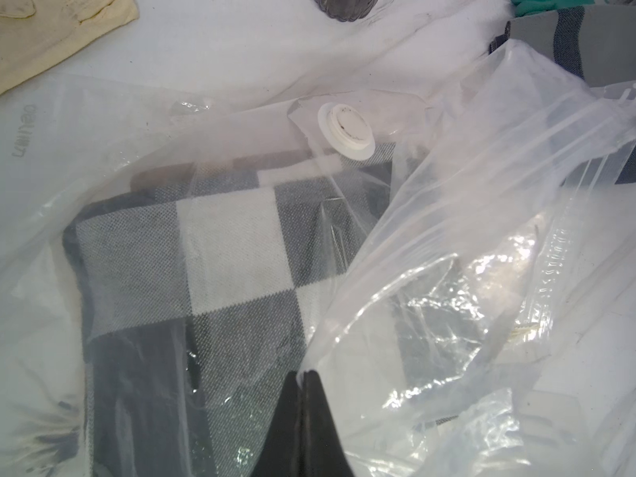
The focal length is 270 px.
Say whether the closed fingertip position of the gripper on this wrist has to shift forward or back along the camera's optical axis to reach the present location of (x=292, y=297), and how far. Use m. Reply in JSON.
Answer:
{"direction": "forward", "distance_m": 0.111}

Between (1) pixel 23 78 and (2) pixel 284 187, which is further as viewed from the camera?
(1) pixel 23 78

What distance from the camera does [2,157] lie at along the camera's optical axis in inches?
10.58

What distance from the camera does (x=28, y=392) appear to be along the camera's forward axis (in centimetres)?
23.3

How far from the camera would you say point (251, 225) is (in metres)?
0.205

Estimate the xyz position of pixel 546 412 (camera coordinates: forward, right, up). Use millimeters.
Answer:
(331, 271, -193)

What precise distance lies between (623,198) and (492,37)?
1.015 ft

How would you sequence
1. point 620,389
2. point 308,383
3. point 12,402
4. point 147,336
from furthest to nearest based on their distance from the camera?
point 620,389, point 12,402, point 147,336, point 308,383

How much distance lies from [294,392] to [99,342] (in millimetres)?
183

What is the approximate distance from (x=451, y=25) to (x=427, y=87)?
0.130 m

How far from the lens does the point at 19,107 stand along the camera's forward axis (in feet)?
0.927

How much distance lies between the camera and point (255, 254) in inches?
8.01

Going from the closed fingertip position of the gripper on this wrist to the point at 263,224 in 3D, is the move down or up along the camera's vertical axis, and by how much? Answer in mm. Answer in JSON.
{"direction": "up", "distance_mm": 59}

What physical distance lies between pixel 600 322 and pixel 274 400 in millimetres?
444

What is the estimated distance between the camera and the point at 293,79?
357 mm

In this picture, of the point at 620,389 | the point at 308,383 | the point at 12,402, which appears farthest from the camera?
the point at 620,389

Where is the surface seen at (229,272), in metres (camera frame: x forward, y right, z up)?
(0.197, -0.066, -0.024)

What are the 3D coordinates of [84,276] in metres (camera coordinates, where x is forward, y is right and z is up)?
(0.191, -0.174, -0.026)

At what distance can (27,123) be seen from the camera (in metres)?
0.280

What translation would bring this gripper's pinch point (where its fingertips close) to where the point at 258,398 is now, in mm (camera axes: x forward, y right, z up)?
(96, -39, -59)

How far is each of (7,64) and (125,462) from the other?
405mm

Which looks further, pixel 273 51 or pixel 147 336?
pixel 273 51

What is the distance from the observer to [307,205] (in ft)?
0.721

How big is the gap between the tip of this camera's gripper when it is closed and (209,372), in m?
0.122

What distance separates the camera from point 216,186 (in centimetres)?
20.1

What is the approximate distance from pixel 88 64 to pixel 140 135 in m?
0.110
